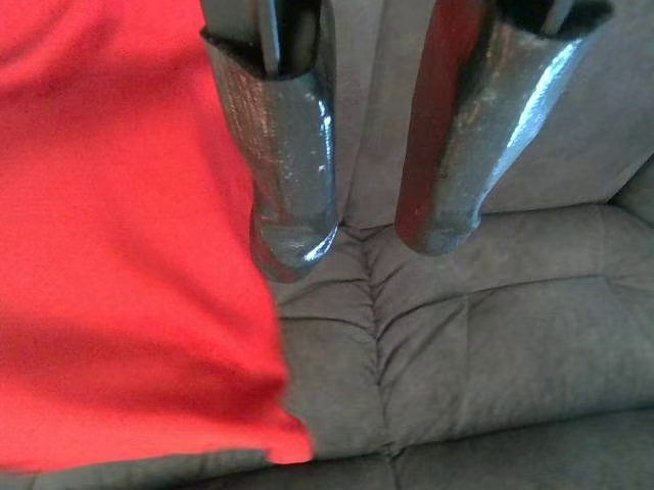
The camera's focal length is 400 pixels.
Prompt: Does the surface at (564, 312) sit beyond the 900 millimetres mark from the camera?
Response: Nope.

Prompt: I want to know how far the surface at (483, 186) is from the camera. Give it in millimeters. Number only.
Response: 68

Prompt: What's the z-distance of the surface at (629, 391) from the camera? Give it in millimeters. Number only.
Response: 575

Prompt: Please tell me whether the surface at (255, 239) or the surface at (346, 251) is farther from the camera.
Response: surface at (346, 251)

